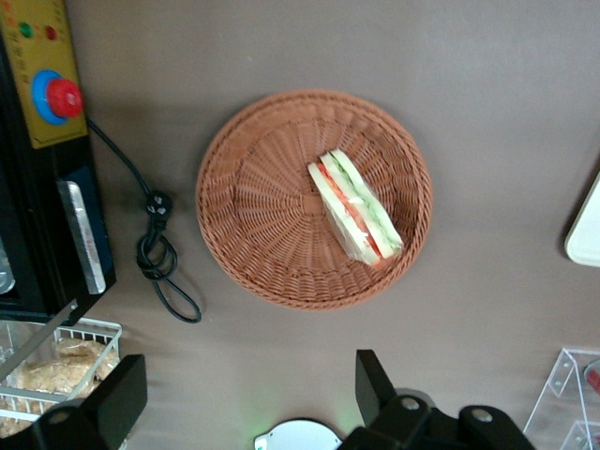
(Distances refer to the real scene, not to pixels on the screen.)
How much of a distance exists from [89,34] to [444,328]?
2.093 feet

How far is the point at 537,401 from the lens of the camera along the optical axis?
629mm

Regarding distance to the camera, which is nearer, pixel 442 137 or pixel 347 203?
pixel 347 203

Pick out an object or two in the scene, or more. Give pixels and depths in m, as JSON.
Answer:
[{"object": "round reddish-brown wicker basket", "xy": [254, 207], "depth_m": 0.497}, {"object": "sandwich", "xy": [356, 207], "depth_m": 0.410}]

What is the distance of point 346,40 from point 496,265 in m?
0.373

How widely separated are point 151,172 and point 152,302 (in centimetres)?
22.2

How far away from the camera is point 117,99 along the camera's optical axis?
46.1 cm

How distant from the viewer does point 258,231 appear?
1.680 feet

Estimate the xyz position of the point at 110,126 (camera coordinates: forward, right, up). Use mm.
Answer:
(476, -253, 136)

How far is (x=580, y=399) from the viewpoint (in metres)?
0.619

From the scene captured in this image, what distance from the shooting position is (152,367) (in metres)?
0.653

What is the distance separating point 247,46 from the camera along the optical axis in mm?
427

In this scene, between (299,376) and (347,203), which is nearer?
(347,203)

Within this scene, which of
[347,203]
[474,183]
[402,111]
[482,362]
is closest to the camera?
[347,203]

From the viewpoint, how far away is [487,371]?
60.9cm

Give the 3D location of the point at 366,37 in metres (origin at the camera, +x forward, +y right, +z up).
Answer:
(0.416, 0.073, 0.221)

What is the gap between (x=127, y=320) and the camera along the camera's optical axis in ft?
2.000

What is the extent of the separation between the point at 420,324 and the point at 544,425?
0.326m
